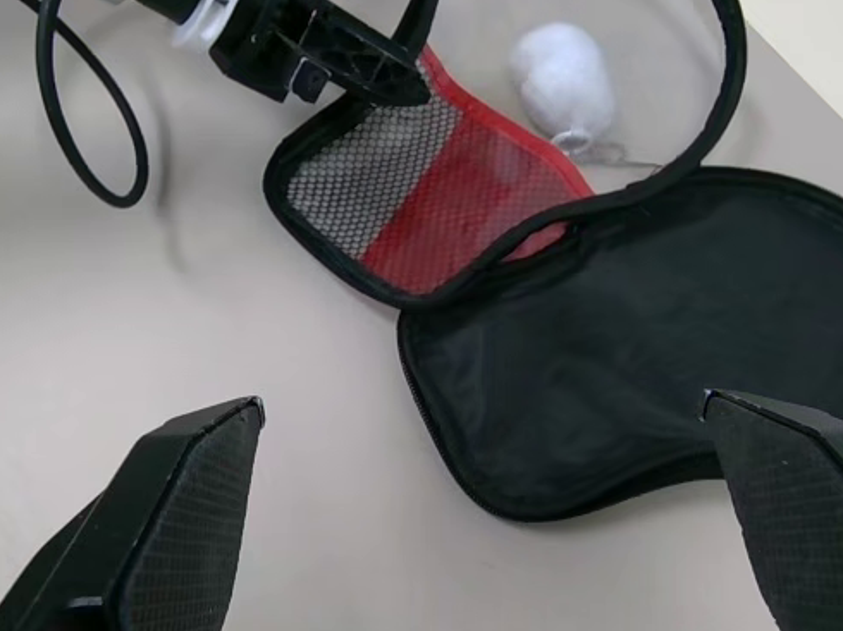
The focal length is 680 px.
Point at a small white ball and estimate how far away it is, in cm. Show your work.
Pixel: (563, 74)
Edges: (543, 27), (585, 143)
Apparent size = √((585 − 543)² + (143 − 27)²) = 123 px
Real size ≈ 6.2 cm
Depth = focal length × real size / apparent size = 680 × 6.2 / 123 = 34.3 cm
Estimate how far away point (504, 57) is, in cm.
38.4
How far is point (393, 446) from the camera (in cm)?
27.3
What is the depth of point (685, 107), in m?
0.39
